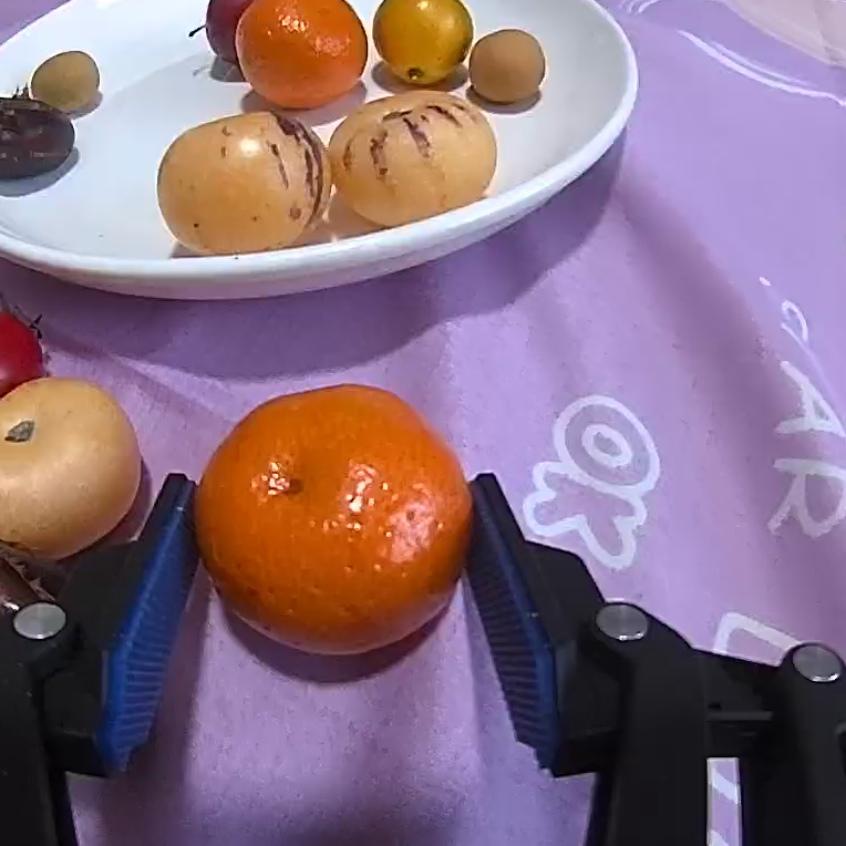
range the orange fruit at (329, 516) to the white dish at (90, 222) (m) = 0.145
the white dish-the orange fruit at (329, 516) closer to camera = orange fruit
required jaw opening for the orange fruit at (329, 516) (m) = 0.045
